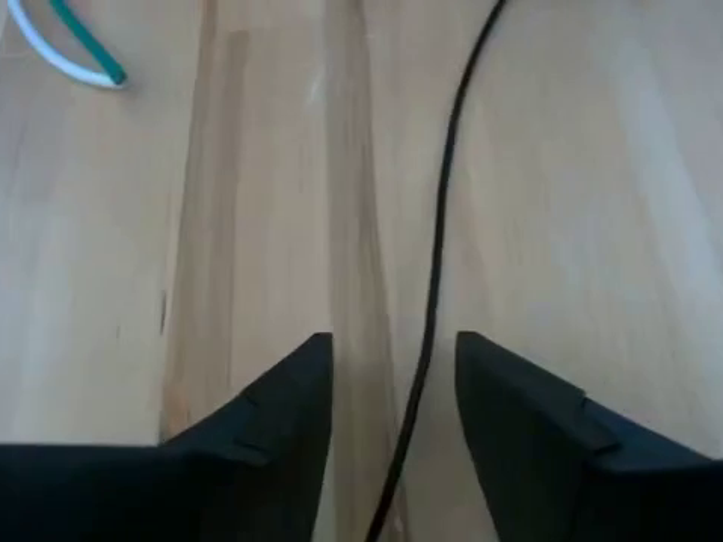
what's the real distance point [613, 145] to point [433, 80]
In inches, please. About 1.9 inches.
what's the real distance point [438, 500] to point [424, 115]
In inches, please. About 3.7 inches.
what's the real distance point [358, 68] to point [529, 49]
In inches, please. About 1.8 inches.
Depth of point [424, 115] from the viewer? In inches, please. I'd estimate 5.2 inches.
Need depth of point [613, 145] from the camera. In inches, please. Depth: 4.7 inches.
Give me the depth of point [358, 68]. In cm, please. 14.1 centimetres from the camera.
